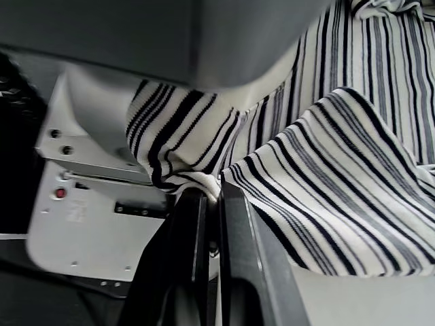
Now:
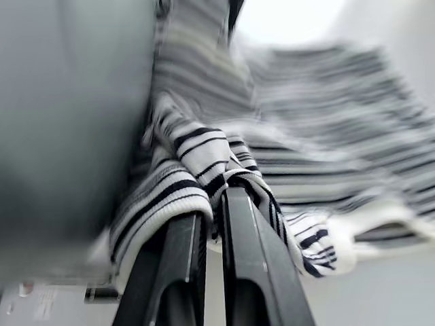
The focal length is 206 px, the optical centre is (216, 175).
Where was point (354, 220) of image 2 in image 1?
out of view
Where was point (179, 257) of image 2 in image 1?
on the gripper
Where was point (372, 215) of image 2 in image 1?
out of view
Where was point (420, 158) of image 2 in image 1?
out of view
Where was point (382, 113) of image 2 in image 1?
out of view
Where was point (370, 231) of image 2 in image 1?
out of view
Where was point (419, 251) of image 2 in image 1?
out of view
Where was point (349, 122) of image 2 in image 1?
out of view
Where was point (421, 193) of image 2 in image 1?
out of view
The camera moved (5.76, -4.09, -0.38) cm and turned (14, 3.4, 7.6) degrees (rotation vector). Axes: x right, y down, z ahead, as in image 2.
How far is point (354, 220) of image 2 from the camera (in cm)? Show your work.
In image 1: out of view, so can't triangulate
Estimated depth ≈ 16.7 cm
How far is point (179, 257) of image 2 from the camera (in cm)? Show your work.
In image 1: it moves with the camera, so can't triangulate
Estimated depth ≈ 5.9 cm
